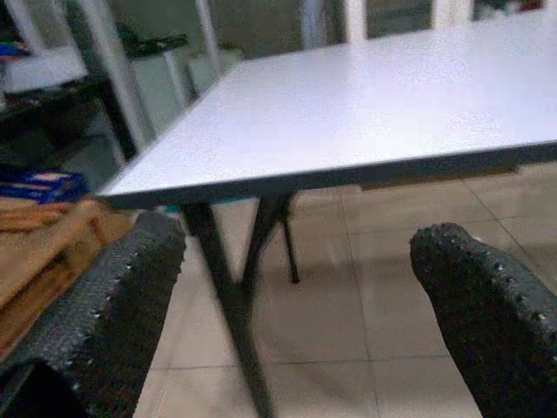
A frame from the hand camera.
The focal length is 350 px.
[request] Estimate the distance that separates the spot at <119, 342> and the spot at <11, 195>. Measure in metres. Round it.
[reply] 1.22
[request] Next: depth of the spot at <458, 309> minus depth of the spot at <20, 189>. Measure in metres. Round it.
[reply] -0.96
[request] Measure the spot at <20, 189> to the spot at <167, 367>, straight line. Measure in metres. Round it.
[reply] 0.69
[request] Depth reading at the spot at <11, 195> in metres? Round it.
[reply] 1.02
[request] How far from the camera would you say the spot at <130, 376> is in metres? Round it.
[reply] 0.07
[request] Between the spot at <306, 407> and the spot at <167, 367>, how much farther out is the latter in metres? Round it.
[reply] 0.15
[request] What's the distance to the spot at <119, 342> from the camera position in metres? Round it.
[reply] 0.07
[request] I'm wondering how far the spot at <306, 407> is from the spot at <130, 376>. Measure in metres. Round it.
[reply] 0.88
